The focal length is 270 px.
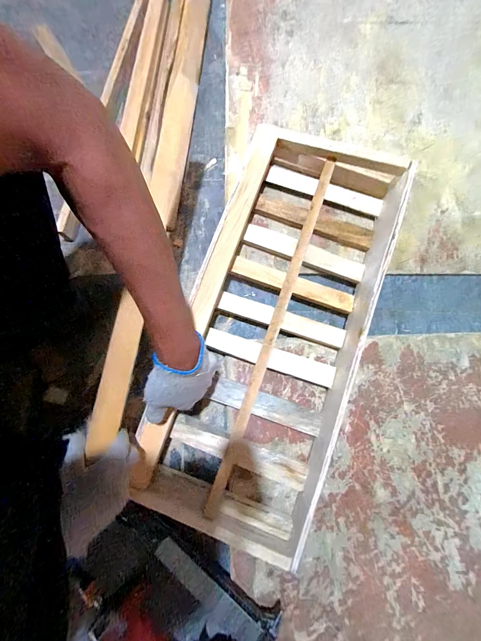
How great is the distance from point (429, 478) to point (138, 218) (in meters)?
0.616

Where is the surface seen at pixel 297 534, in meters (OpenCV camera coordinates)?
(0.089, 0.335, 0.421)

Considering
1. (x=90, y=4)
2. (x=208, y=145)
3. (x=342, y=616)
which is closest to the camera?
(x=342, y=616)

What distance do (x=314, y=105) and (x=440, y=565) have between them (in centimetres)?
92.6

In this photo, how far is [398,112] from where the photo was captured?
605 mm

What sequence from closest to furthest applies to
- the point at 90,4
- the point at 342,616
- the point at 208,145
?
the point at 342,616
the point at 208,145
the point at 90,4

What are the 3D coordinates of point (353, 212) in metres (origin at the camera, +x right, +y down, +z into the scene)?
(0.236, -0.226, 0.561)

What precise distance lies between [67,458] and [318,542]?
421 mm

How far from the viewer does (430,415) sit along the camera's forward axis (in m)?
0.499

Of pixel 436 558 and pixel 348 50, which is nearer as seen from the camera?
pixel 436 558

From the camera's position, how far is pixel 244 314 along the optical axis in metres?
0.510

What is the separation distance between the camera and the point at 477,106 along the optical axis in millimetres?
605

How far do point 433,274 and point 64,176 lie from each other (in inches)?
25.18

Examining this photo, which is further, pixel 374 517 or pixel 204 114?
pixel 204 114

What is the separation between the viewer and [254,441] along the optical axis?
479mm

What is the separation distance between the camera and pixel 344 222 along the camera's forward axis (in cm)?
54.8

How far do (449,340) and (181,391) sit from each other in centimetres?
52.2

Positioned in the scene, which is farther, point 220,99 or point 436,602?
point 220,99

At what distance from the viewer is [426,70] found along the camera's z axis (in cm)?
62.2

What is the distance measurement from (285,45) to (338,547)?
1051mm

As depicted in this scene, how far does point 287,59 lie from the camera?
24.64 inches

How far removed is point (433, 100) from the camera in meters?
0.614

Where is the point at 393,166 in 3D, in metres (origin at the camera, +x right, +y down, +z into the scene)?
(0.276, -0.278, 0.486)
